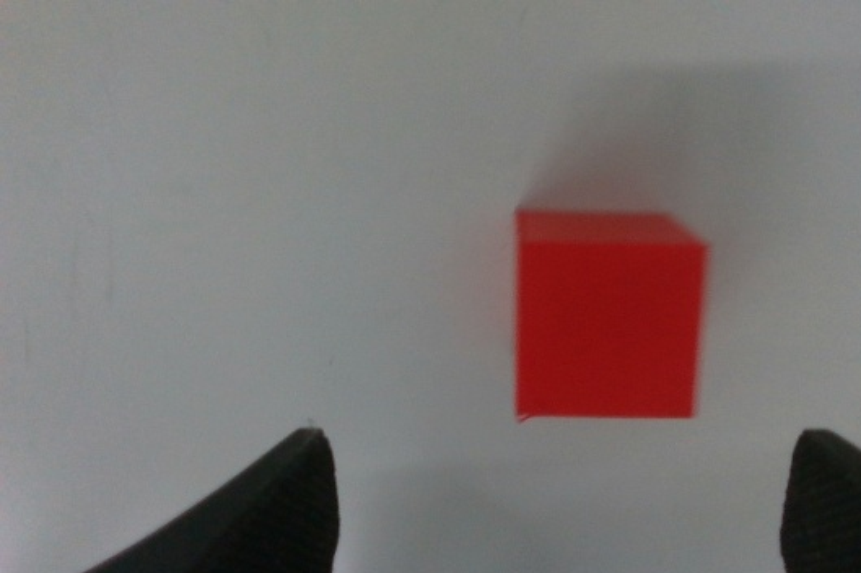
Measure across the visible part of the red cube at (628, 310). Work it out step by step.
Actual size ≈ 4.8 cm
Opposite edges: (515, 310), (703, 310)
Size in pixels = 703 - 515 = 188 px
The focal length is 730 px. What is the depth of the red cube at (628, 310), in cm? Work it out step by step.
Distance = focal length × actual size / size in pixels = 730 × 4.8 / 188 = 18.6 cm
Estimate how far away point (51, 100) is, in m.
0.224
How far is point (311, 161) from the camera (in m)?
0.230
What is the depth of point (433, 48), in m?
0.224
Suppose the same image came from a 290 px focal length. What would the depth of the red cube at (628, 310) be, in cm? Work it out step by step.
Distance = focal length × actual size / size in pixels = 290 × 4.8 / 188 = 7.4 cm
